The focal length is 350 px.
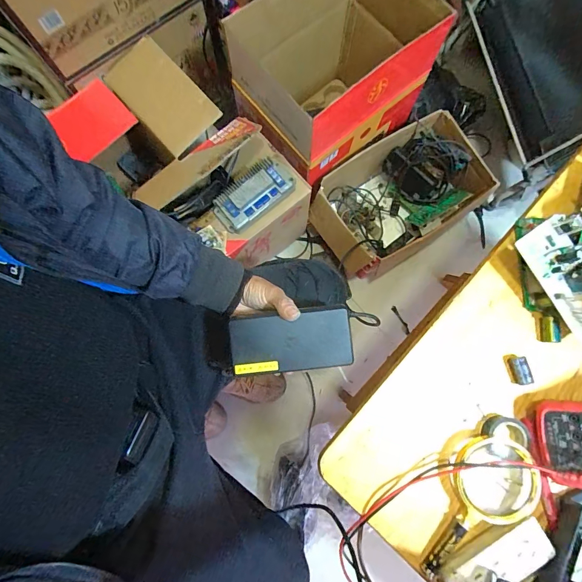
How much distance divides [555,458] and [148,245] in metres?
0.522

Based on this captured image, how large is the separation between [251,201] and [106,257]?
0.367 meters

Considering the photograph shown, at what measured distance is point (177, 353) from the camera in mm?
524

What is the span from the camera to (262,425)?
3.064 ft

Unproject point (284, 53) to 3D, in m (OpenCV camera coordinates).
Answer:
(-0.016, -0.611, 0.901)

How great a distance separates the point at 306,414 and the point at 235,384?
219mm

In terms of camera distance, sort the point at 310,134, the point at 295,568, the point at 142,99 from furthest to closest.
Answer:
the point at 142,99
the point at 310,134
the point at 295,568

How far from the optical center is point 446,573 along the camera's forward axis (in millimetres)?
371

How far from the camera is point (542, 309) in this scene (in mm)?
440

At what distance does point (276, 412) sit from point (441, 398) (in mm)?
587

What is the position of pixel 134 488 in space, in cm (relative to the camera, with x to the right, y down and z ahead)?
(-18.7, 23.5, 41.6)

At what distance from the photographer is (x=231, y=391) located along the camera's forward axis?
2.869 ft

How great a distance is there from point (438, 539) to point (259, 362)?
28.5 centimetres

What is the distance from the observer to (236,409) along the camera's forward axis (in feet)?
3.093

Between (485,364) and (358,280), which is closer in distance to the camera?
(485,364)

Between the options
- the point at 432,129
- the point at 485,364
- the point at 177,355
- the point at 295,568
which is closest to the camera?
the point at 485,364

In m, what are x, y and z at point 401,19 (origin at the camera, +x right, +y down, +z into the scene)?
(0.253, -0.623, 0.801)

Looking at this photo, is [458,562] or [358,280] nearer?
[458,562]

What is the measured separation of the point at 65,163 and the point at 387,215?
0.837 m

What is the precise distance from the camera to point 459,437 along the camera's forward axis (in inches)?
16.49

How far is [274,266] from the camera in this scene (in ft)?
1.905

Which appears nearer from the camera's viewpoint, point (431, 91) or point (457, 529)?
point (457, 529)

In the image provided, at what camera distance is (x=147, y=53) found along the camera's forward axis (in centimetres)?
78.3
